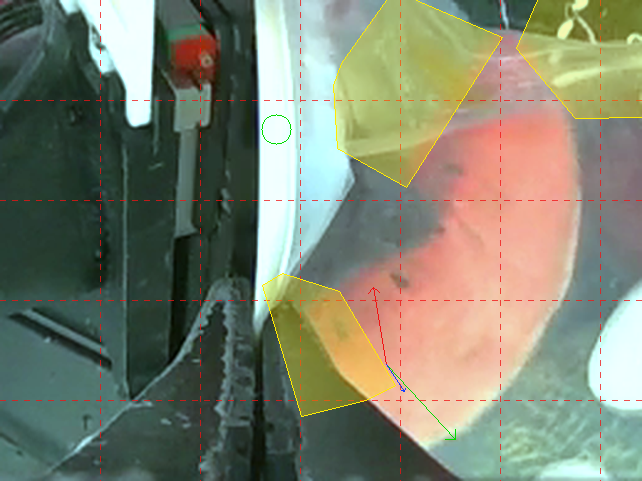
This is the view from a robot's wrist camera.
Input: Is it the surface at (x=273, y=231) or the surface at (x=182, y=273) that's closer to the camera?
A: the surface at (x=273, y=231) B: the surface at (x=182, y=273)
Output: A: the surface at (x=273, y=231)
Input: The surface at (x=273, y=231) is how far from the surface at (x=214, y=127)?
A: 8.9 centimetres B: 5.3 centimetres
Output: B: 5.3 centimetres
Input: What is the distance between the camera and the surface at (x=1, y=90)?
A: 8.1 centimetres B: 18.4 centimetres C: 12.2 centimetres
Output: B: 18.4 centimetres
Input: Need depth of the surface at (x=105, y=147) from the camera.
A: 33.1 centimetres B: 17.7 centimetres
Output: B: 17.7 centimetres
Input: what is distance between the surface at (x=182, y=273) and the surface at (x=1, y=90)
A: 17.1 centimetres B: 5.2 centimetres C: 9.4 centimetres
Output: B: 5.2 centimetres
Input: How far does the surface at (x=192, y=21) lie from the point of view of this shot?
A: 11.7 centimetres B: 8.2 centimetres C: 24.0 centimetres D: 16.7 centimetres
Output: D: 16.7 centimetres
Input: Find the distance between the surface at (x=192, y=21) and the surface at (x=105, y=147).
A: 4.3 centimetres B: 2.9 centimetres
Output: B: 2.9 centimetres
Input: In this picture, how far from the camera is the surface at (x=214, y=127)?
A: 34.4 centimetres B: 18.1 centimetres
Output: B: 18.1 centimetres
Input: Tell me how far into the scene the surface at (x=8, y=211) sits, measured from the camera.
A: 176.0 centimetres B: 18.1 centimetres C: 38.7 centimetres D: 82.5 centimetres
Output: B: 18.1 centimetres
